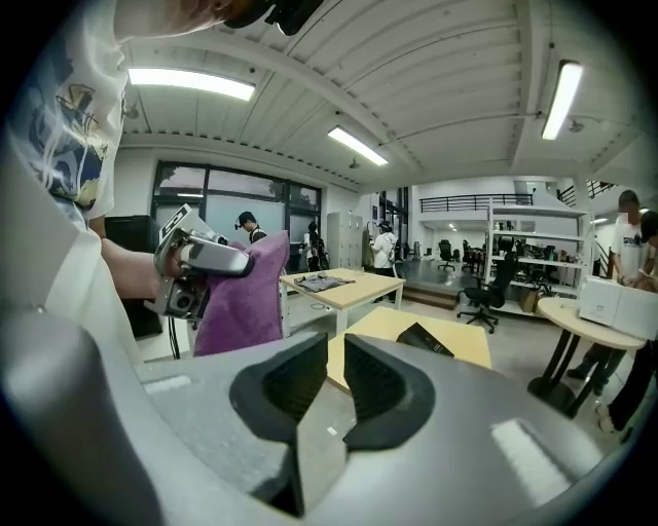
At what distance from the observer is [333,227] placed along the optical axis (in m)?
3.185

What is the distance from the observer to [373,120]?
4.778ft

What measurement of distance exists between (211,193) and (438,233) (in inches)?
313.42

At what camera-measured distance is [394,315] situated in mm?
743

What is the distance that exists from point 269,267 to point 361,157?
3010 mm

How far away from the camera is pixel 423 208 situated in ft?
20.194

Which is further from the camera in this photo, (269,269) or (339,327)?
(339,327)

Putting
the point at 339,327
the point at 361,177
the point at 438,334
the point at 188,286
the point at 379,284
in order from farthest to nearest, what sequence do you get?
the point at 361,177, the point at 379,284, the point at 339,327, the point at 438,334, the point at 188,286

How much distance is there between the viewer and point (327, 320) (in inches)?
79.81

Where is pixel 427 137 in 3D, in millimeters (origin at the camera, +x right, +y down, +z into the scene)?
(1334, -1712, 1638)

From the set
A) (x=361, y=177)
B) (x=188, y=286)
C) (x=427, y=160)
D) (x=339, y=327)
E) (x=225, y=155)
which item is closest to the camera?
(x=188, y=286)

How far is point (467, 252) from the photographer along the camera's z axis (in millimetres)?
3967

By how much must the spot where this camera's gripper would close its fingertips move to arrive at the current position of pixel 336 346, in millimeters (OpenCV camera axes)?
(23, 265, 409)

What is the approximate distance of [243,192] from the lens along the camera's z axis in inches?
94.42

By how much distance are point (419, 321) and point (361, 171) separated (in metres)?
3.214

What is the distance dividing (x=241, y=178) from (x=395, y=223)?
500.9 cm

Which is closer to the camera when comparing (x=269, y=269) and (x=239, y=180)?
(x=269, y=269)

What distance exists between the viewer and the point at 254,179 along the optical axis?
249.0 cm

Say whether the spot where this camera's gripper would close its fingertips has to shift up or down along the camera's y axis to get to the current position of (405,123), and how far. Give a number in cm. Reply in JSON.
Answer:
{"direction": "up", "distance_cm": 176.0}

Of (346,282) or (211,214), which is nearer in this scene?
(346,282)

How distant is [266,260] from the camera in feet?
0.493

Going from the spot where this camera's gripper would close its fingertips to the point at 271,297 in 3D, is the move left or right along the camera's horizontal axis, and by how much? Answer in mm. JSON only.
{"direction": "left", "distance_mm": 53}

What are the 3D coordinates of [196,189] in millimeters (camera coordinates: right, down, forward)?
(-2145, -1101, 1873)

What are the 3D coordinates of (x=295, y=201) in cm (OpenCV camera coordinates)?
(-76.5, -119.5, 308.9)

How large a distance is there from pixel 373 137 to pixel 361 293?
216.9cm

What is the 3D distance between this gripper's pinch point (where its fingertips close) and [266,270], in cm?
8.3

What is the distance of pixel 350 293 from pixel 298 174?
260.4cm
